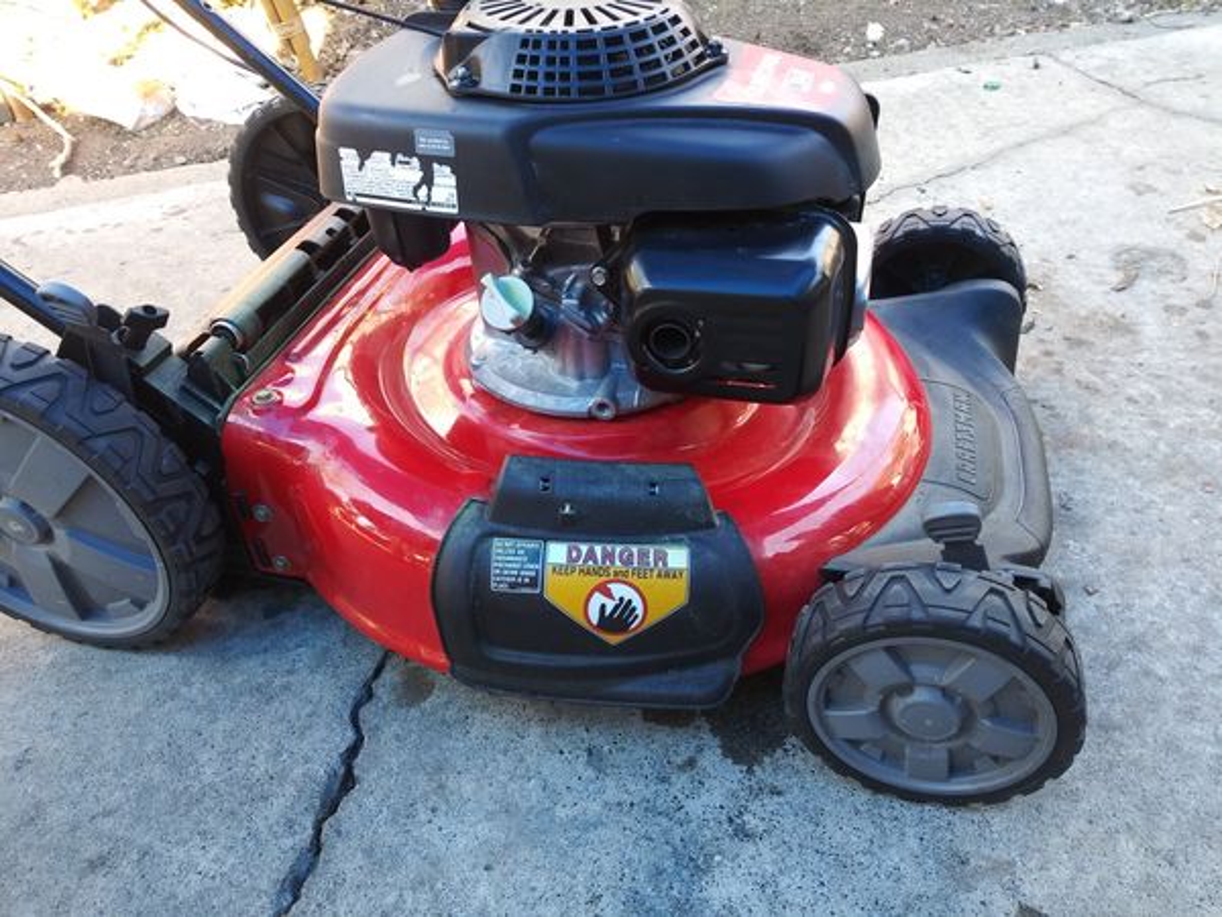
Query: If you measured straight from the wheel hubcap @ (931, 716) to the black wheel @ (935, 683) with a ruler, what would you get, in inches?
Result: about 1.0 inches
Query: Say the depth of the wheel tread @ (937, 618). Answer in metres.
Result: about 1.106 metres
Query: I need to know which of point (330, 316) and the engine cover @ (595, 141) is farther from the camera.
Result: point (330, 316)
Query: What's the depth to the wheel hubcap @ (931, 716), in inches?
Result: about 45.4 inches
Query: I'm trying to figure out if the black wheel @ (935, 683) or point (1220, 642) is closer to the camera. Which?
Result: the black wheel @ (935, 683)
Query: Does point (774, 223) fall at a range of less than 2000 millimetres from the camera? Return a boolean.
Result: true
